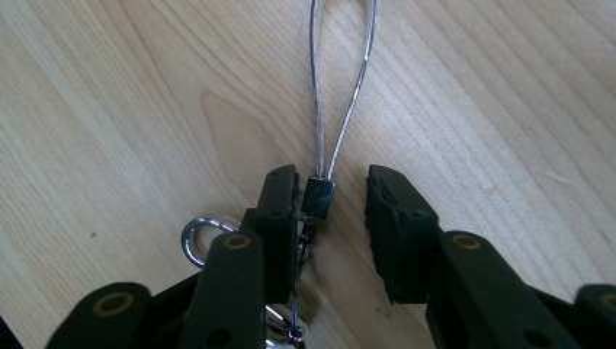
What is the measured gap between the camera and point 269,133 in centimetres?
11.8

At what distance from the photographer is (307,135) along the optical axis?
0.12m

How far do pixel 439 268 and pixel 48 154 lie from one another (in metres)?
0.15

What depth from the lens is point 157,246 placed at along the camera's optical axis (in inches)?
4.87

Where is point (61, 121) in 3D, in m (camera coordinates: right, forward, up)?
(-0.098, 0.125, 0.021)

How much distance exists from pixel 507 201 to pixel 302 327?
0.09 meters

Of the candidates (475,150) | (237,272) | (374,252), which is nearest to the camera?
(237,272)

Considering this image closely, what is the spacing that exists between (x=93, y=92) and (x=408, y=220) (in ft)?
0.41

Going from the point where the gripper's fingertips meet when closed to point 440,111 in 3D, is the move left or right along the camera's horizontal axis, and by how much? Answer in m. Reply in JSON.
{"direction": "right", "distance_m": 0.038}

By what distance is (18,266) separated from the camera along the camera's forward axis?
129 millimetres

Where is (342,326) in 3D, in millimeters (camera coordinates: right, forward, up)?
(13, 118, -57)

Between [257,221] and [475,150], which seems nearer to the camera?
[257,221]

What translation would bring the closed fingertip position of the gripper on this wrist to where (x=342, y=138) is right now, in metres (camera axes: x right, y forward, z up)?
(0.004, 0.002, 0.019)

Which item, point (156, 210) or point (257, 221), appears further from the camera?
point (156, 210)

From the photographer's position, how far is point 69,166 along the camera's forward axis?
126mm

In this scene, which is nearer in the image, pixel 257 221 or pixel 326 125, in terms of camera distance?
pixel 257 221

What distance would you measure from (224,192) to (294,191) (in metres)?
0.04

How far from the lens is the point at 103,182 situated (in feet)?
0.41

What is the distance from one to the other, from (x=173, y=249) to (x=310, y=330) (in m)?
0.06

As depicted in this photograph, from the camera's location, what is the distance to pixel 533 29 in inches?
4.24

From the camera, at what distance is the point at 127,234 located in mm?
124

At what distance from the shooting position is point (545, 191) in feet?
0.36

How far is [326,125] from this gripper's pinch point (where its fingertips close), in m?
0.02

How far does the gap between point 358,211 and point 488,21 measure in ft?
0.26

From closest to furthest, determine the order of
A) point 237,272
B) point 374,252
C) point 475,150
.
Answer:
1. point 237,272
2. point 374,252
3. point 475,150

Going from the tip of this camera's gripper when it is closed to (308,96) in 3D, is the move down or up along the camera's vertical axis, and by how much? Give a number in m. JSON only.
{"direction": "up", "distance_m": 0.035}

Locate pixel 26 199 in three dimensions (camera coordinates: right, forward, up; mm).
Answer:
(-114, 128, -11)
